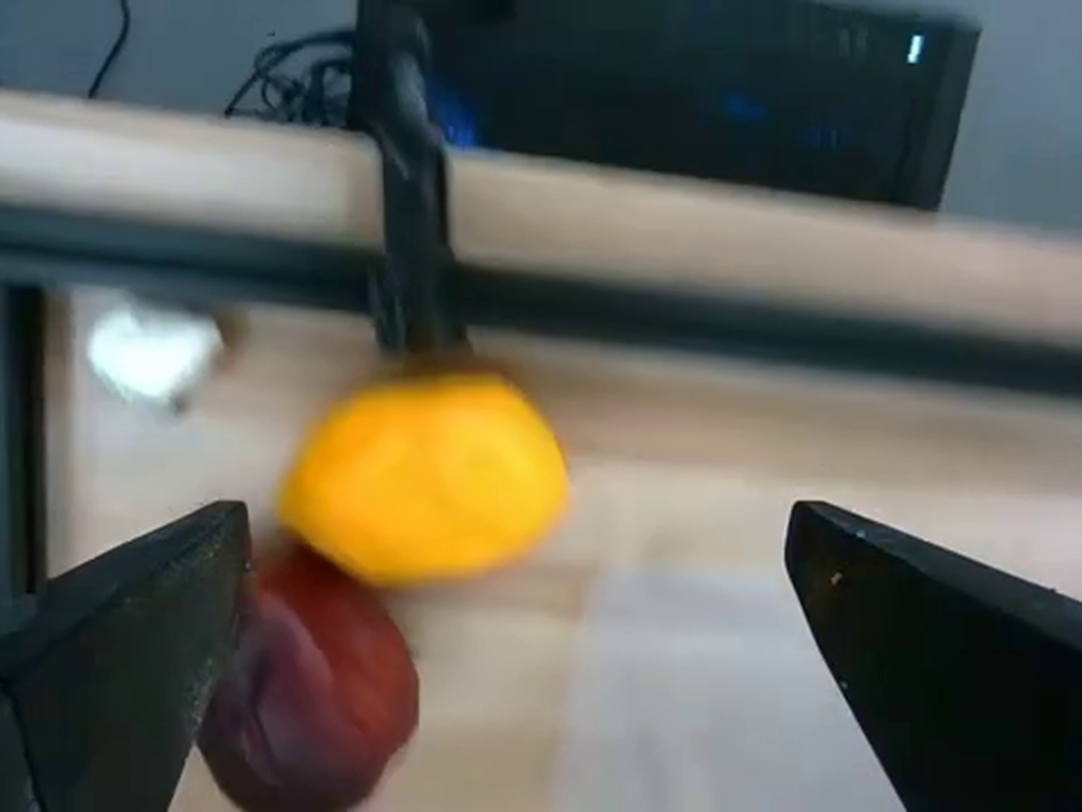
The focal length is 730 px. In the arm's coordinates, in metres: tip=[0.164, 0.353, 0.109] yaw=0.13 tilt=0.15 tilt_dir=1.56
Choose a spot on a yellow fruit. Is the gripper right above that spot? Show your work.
Yellow fruit: at (424, 477)
Where the gripper would land: (498, 435)
Offset right in the image: about -0.017 m
Offset up in the image: about -0.010 m
Image right, in the arm's axes = (cos(yaw), sin(yaw)) = (cos(0.13), sin(0.13)) = (0.992, 0.130)
Image up, in the arm's axes = (-sin(yaw), cos(yaw)) = (-0.130, 0.992)
Move = offset right * image right + offset up * image up = -0.017 * (0.992, 0.130) + (-0.010) * (-0.130, 0.992) = (-0.016, -0.012) m
Goal = tip + move = (0.164, 0.353) + (-0.016, -0.012) = (0.148, 0.341) m
Distance to move = sqrt((-0.016)^2 + (-0.012)^2) = 0.02000 m
Lined up (within 0.02 m)? 0.02000 >= 0.02, so no
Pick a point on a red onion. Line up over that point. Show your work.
Red onion: at (307, 682)
Where the gripper would land: (498, 435)
Offset right in the image: about -0.049 m
Offset up in the image: about -0.065 m
Image right, in the arm's axes = (cos(yaw), sin(yaw)) = (cos(0.13), sin(0.13)) = (0.992, 0.130)
Image up, in the arm's axes = (-sin(yaw), cos(yaw)) = (-0.130, 0.992)
Move = offset right * image right + offset up * image up = -0.049 * (0.992, 0.130) + (-0.065) * (-0.130, 0.992) = (-0.040, -0.071) m
Goal = tip + move = (0.164, 0.353) + (-0.040, -0.071) = (0.124, 0.282) m
Distance to move = sqrt((-0.040)^2 + (-0.071)^2) = 0.081 m
Lined up before the move (within 0.02 m)? 0.081 >= 0.02, so no
